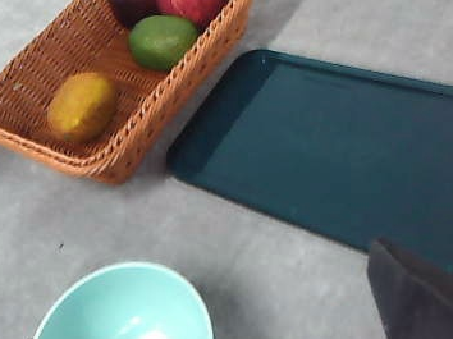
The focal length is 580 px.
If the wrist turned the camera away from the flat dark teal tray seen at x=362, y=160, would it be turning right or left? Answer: left
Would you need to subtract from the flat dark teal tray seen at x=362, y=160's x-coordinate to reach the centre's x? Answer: yes
